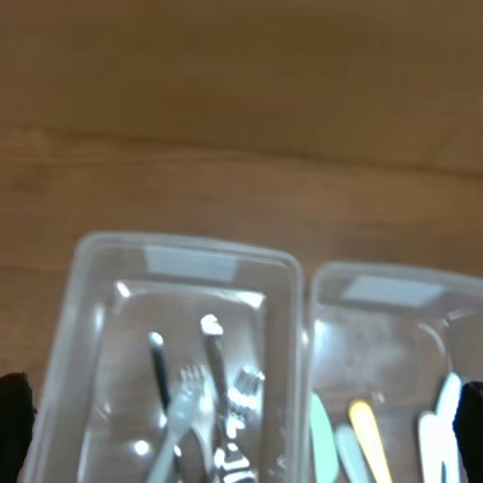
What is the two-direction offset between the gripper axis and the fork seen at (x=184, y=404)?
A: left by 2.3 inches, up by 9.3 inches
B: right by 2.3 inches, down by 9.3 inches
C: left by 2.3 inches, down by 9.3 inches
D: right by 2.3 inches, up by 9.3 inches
C: left by 2.3 inches, down by 9.3 inches
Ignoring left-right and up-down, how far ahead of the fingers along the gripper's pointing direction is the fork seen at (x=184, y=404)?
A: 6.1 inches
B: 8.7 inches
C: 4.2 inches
B: 8.7 inches
